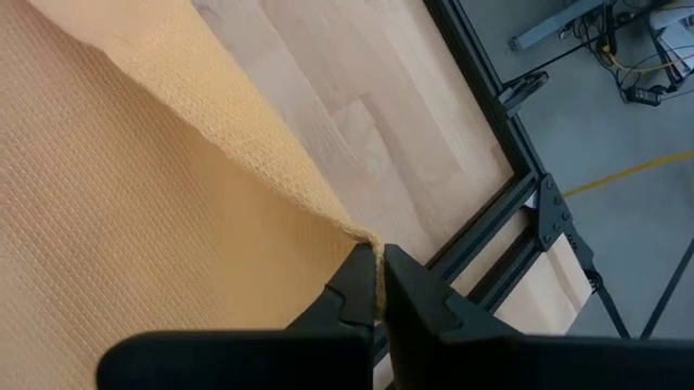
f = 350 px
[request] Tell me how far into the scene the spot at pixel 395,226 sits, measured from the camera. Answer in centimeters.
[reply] Somewhere near 30.5 cm.
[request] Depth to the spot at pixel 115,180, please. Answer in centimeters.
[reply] Looks like 21.7 cm.
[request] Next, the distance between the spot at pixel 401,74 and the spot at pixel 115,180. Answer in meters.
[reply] It's about 0.245 m.
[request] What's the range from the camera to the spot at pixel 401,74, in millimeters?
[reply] 325 mm from the camera.
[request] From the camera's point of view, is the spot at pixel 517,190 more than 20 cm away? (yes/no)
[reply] Yes
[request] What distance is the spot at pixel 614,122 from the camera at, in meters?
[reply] It's 2.145 m away.
